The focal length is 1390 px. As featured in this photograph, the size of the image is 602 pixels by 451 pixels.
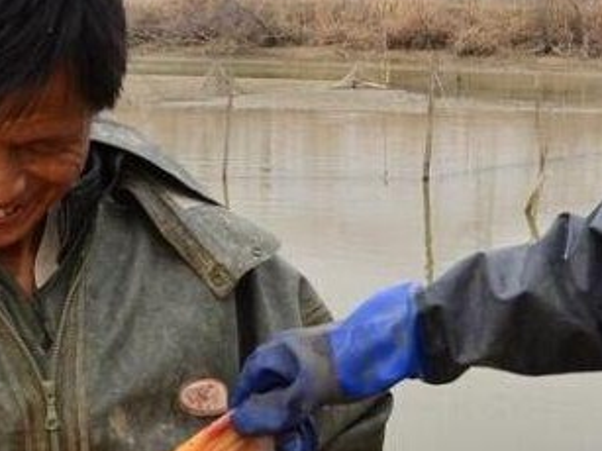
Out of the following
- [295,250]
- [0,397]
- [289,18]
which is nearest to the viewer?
[0,397]

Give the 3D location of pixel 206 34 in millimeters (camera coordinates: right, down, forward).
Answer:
(-3037, -6195, 45306)

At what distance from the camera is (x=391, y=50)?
42.7m

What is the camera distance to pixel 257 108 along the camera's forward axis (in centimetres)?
2996

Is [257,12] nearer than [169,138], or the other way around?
[169,138]

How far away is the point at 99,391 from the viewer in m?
2.25

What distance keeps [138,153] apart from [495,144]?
22466 mm

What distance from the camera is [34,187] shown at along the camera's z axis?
2.23 meters

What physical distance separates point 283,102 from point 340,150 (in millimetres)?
7934

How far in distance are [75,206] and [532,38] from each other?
40.0 metres

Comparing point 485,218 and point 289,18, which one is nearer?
point 485,218

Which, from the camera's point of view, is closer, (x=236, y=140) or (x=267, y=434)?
(x=267, y=434)

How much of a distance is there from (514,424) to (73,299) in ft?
22.2

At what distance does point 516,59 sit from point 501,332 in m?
39.0

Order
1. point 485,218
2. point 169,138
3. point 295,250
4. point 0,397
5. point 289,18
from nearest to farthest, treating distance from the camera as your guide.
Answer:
point 0,397, point 295,250, point 485,218, point 169,138, point 289,18

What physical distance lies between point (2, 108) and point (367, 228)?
544 inches

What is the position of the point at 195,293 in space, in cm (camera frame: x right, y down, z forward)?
(-18, 11, 235)

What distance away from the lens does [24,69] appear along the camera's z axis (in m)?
2.12

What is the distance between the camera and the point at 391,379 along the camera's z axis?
2.28m

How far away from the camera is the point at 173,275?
7.74 feet

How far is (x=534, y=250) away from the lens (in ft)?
7.49

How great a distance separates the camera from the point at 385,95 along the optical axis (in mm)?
32098

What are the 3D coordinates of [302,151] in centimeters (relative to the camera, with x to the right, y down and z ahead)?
(4, -122, 2311)
